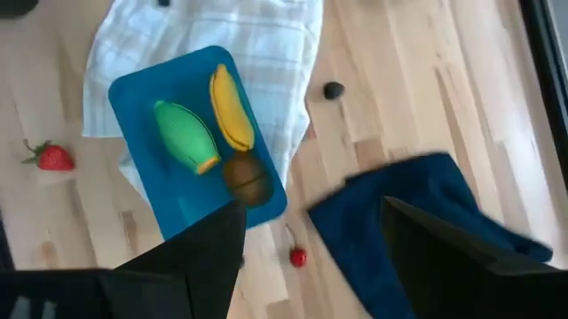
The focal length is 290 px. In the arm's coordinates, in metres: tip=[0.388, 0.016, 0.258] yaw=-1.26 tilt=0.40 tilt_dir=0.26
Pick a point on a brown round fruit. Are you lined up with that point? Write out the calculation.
Brown round fruit: pixel (247, 178)
Spot straight below the gripper: (292, 183)
Error right in the image ≈ -0.051 m
Error up in the image ≈ 0.008 m
Image right, in the arm's axes = (cos(yaw), sin(yaw)) = (cos(-1.26), sin(-1.26)) = (0.306, -0.952)
Image up, in the arm's axes = (-sin(yaw), cos(yaw)) = (0.952, 0.306)
Move = error right · image right + error up · image up = -0.051 · (0.306, -0.952) + 0.008 · (0.952, 0.306) = (-0.008, 0.051) m
Goal = tip + move = (0.388, 0.016) + (-0.008, 0.051) = (0.380, 0.067) m
Length of the move = √((-0.008)² + 0.051²) = 0.052 m
Lined up (within 0.02 m)? 0.052 ≥ 0.02, so no
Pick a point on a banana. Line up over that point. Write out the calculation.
Banana: pixel (233, 120)
Spot straight below the gripper: (292, 183)
Error right in the image ≈ -0.068 m
Error up in the image ≈ 0.071 m
Image right, in the arm's axes = (cos(yaw), sin(yaw)) = (cos(-1.26), sin(-1.26)) = (0.306, -0.952)
Image up, in the arm's axes = (-sin(yaw), cos(yaw)) = (0.952, 0.306)
Move = error right · image right + error up · image up = -0.068 · (0.306, -0.952) + 0.071 · (0.952, 0.306) = (0.047, 0.086) m
Goal = tip + move = (0.388, 0.016) + (0.047, 0.086) = (0.435, 0.102) m
Length of the move = √(0.047² + 0.086²) = 0.098 m
Lined up before moving (within 0.02 m)? 0.098 ≥ 0.02, so no
